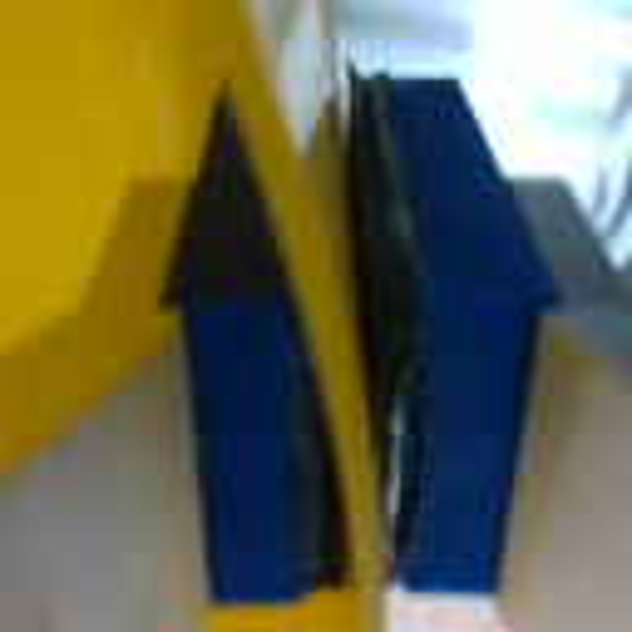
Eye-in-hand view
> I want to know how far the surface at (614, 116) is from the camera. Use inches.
7.2 in
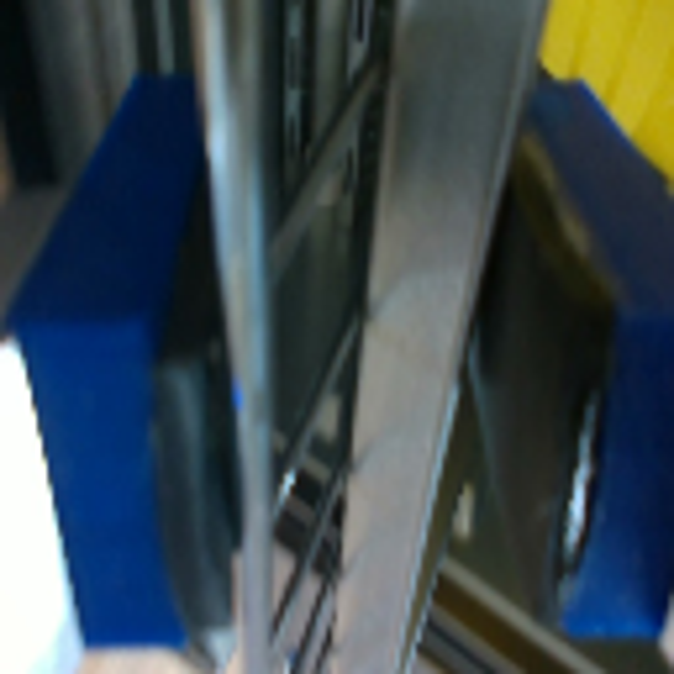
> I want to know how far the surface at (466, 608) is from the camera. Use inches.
8.0 in
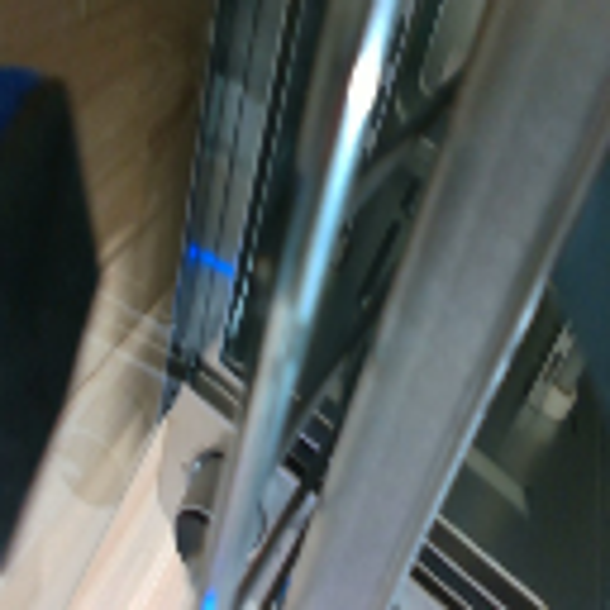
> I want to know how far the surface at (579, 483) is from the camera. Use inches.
10.8 in
